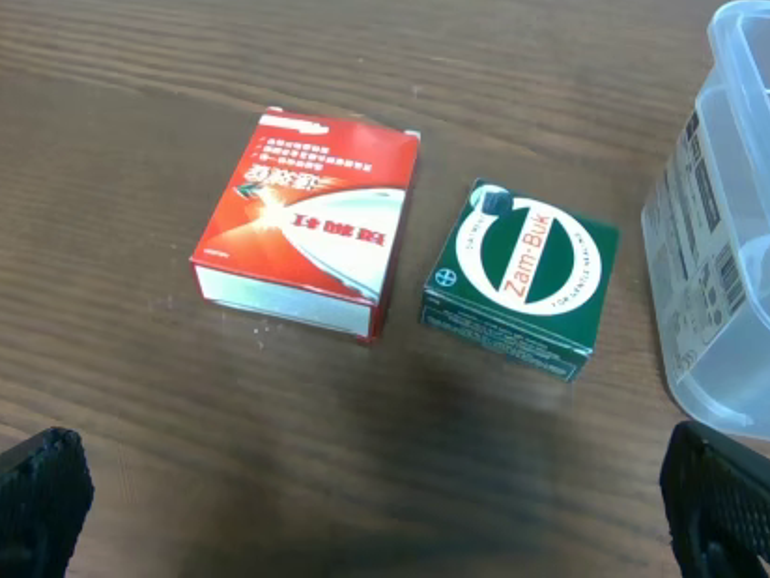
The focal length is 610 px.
Question: The dark green ointment box at (520, 272): left or right of the hand? Tell me briefly.
Answer: Right, no doubt.

Question: Would a 200 millimetres advance of the TCP along its approach vector fall short of the dark green ointment box at (520, 272)? Yes or no?
Answer: No.

Question: Is 300 millimetres more than the distance from the fingertips to the red box at (292, 260)? Yes or no?
Answer: Yes.

